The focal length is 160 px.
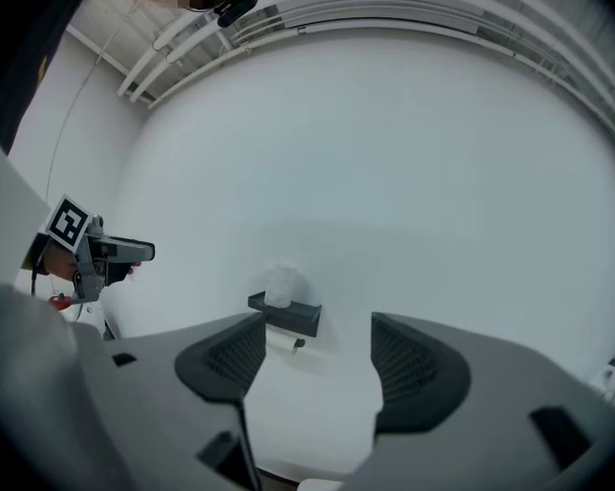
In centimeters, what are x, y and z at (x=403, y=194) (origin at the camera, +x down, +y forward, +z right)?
(-13.5, 37.6, 25.3)

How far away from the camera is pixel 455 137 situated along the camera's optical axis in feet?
1.079

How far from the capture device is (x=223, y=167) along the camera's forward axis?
56.4cm

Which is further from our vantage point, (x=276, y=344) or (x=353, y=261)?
(x=353, y=261)

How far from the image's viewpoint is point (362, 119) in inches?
16.58

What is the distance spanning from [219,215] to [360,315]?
1.816 ft

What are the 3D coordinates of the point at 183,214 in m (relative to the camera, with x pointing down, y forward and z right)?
(-0.125, 0.611, -0.540)

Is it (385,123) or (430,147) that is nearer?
(430,147)

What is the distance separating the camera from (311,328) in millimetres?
421

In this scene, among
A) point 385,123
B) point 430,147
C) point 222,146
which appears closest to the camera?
point 430,147

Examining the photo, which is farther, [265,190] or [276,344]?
[265,190]

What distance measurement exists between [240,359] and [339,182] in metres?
0.445

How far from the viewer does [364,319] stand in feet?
1.261

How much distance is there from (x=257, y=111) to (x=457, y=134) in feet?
2.514

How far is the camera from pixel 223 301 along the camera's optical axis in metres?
0.510

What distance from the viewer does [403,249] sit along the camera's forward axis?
369 mm

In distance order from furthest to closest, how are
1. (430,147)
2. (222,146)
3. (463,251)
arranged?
1. (222,146)
2. (430,147)
3. (463,251)

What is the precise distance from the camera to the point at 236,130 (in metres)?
0.573

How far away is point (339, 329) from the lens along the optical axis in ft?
1.313

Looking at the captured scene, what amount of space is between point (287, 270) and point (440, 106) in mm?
739

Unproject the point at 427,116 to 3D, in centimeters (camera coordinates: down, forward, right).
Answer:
(-42.2, 35.8, 38.9)

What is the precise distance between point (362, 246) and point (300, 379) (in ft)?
1.407

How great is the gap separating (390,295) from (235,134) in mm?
808
